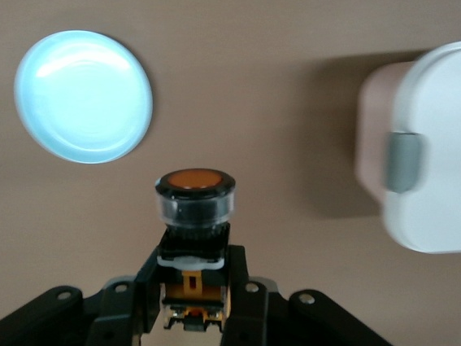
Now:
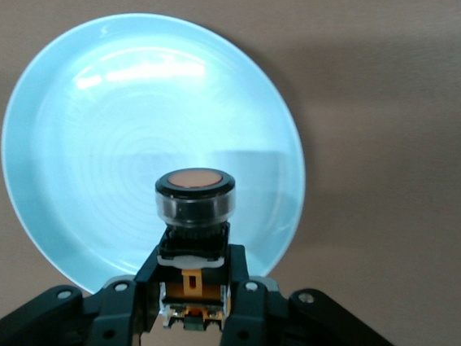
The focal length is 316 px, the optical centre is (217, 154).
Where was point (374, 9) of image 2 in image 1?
[171, 28]
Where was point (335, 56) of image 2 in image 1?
[159, 46]
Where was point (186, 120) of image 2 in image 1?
[101, 74]
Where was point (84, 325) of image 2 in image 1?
on the gripper
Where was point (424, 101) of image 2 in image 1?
[195, 63]
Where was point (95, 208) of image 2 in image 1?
[61, 118]
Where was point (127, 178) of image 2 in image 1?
[76, 102]
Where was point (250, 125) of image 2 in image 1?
[127, 75]
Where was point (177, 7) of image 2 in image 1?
[94, 27]
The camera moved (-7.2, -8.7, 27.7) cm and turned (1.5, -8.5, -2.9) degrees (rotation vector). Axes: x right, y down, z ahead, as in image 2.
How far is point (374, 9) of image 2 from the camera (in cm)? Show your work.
Same point in image 1: (171, 28)
Lens distortion: small
Corrected for the turn = (171, 28) rotated by (-1.5, 8.5, 2.9) degrees = (224, 38)
Parallax in x = 224 - 374 = -150 px
Pixels from centre = 224 - 217 = 7 px
Depth = (focal length * move right - pixels from centre * move ahead) / parallax = (316 * (-7.2) - 7 * 27.7) / (-150) = (-2275.2 - 193.9) / (-150) = -2469.1 / (-150) = 16.5 cm
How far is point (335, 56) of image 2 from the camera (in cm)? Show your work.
Same point in image 1: (159, 46)
Lens distortion: small
Corrected for the turn = (159, 46) rotated by (-1.5, 8.5, 2.9) degrees = (212, 55)
Parallax in x = 212 - 335 = -123 px
Pixels from centre = 212 - 217 = -5 px
Depth = (focal length * move right - pixels from centre * move ahead) / parallax = (316 * (-7.2) - (-5) * 27.7) / (-123) = (-2275.2 - (-138.5)) / (-123) = -2136.7 / (-123) = 17.4 cm
